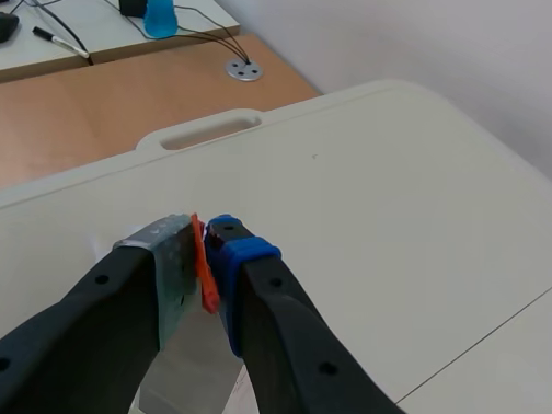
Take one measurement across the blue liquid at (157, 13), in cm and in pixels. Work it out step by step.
True size ~ 5.7 cm
Endpoints: (146, 13), (174, 13)
Size in pixels = 174 - 146 = 28 px
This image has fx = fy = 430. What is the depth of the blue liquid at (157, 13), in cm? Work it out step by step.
Depth = focal length * true size / size in pixels = 430 * 5.7 / 28 = 87.5 cm
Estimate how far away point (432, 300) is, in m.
0.31
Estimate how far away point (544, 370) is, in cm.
28.5
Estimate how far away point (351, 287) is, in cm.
30.9
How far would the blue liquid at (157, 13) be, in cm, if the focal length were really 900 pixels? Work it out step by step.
Depth = focal length * true size / size in pixels = 900 * 5.7 / 28 = 183.2 cm
